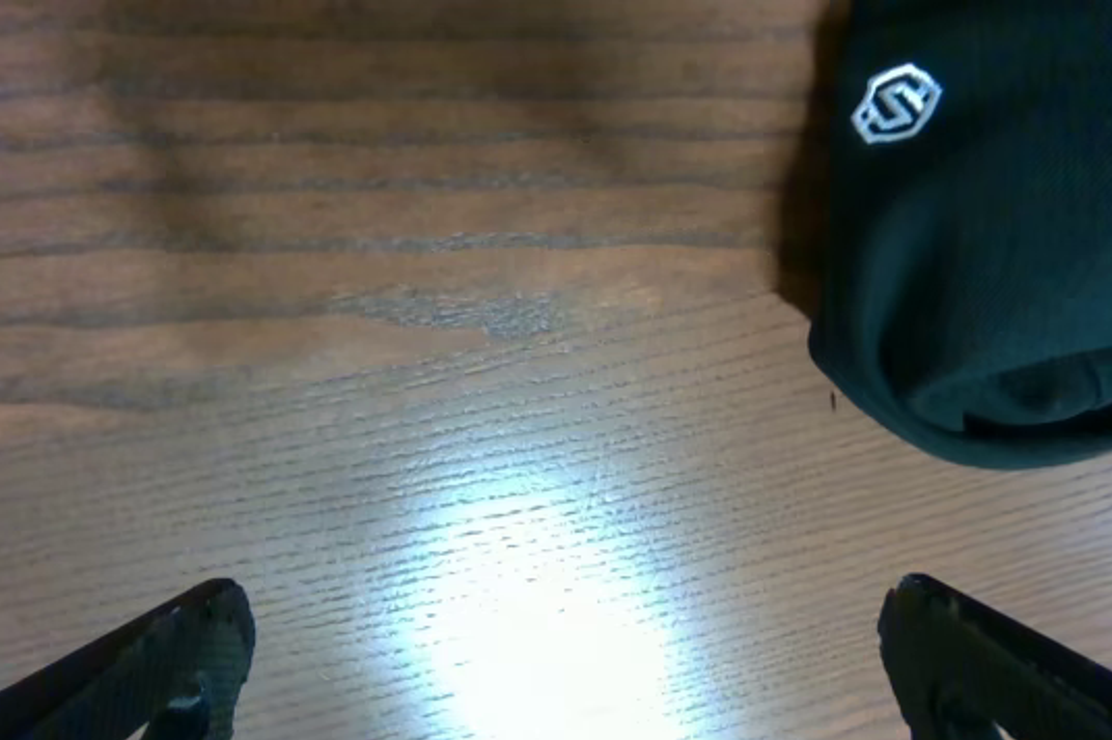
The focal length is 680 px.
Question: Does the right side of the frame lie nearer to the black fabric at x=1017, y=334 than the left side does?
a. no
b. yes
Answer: b. yes

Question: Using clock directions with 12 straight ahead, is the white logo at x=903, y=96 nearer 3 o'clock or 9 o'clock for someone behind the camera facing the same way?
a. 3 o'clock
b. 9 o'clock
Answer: a. 3 o'clock

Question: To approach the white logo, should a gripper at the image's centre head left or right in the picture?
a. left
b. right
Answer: b. right

